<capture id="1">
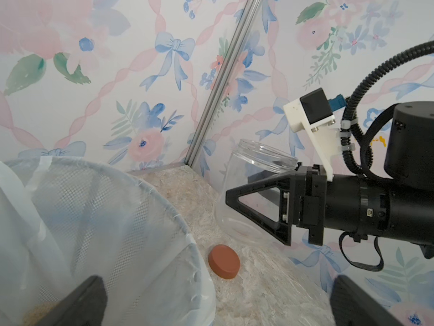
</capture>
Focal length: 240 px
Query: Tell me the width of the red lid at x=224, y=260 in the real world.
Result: 8.1 cm or so.
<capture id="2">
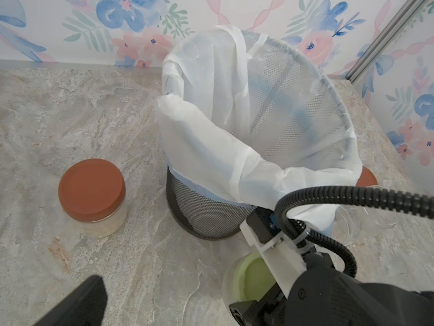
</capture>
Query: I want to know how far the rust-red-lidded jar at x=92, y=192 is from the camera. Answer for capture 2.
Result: Its depth is about 32.5 cm.
